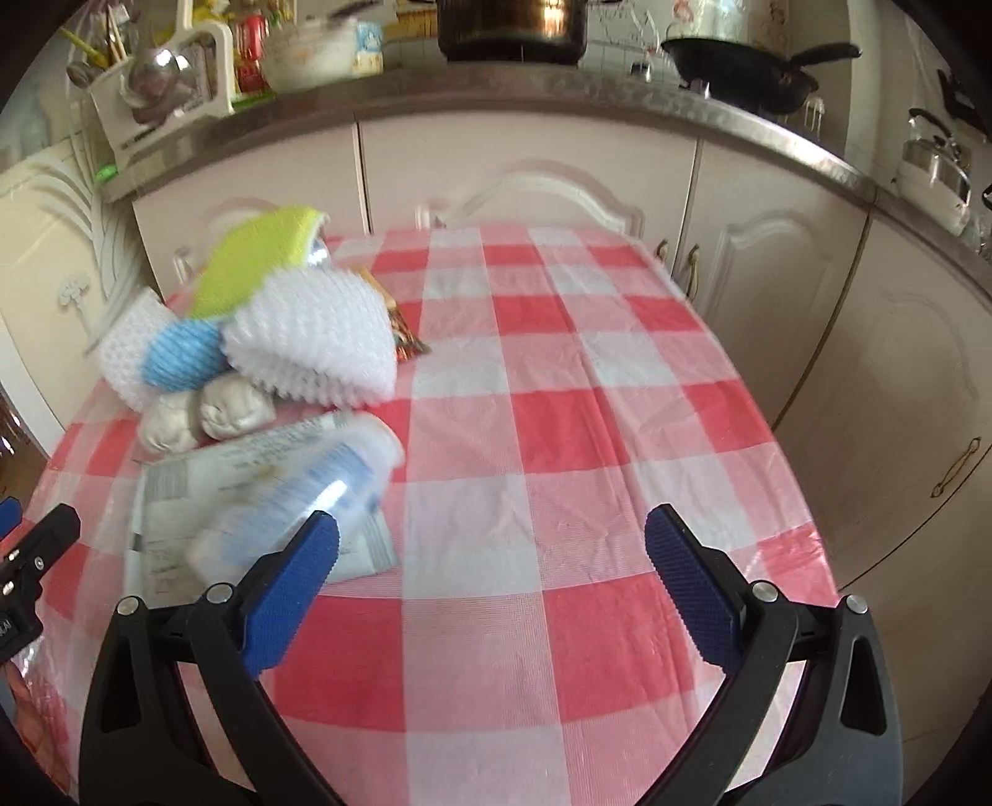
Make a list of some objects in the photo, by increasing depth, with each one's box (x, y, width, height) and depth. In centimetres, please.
1. white foam fruit net: [222, 268, 175, 139]; 15.7 cm
2. yellow-green sponge: [188, 205, 138, 114]; 22.5 cm
3. brown snack wrapper: [356, 267, 74, 95]; 23.9 cm

